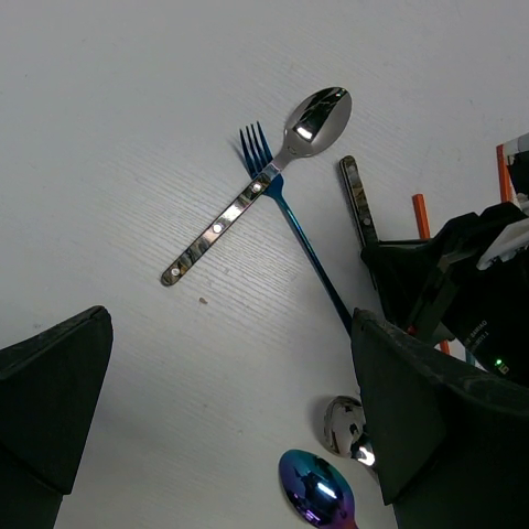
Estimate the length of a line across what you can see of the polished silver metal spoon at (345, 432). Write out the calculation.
True size ≈ 4.8 cm
Opposite edges: (337, 396), (352, 457)
Size in pixels = √((352 − 337)² + (457 − 396)²) = 63 px
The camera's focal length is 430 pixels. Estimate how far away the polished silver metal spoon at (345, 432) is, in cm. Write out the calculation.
Depth = focal length × true size / size in pixels = 430 × 4.8 / 63 = 32.8 cm
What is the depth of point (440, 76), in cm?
40.4
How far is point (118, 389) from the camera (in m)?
0.32
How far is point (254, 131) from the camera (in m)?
0.35
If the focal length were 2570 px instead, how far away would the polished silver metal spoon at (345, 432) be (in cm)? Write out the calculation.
Depth = focal length × true size / size in pixels = 2570 × 4.8 / 63 = 195.8 cm
